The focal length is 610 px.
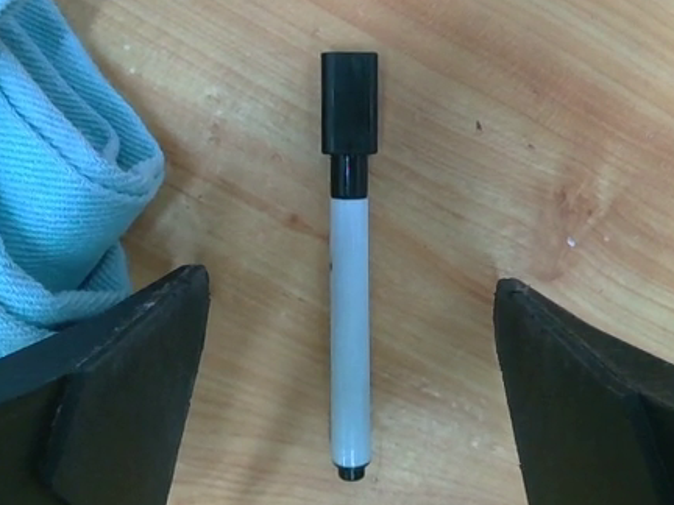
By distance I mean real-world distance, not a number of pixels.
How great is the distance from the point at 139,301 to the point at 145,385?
17mm

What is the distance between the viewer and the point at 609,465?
3.29 inches

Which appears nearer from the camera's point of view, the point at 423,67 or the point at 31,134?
the point at 31,134

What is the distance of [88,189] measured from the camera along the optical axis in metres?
0.114

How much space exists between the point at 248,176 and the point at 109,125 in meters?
0.034

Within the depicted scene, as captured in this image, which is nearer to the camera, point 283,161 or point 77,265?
point 77,265

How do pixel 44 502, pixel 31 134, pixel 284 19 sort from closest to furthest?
pixel 44 502 < pixel 31 134 < pixel 284 19

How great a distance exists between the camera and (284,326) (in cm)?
15.6

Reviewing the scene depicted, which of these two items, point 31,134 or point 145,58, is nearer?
point 31,134

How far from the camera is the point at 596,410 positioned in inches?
3.44

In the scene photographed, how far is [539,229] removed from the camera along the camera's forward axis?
0.501 ft

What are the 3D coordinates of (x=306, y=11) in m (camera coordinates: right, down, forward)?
(-0.007, -0.058, 0.142)

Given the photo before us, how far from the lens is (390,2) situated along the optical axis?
0.142m

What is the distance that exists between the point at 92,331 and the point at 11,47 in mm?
71

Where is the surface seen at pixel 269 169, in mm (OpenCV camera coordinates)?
(-17, -21, 149)

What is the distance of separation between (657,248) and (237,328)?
4.30 inches

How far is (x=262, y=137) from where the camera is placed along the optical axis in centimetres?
14.8

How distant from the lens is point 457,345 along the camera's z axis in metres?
0.158

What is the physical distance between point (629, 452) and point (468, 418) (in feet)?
0.283

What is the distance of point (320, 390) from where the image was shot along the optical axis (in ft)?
0.524

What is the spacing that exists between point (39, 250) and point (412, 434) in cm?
10.1

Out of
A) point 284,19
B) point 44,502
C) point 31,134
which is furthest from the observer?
point 284,19

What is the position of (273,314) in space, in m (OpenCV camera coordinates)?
(-0.016, 0.015, 0.156)
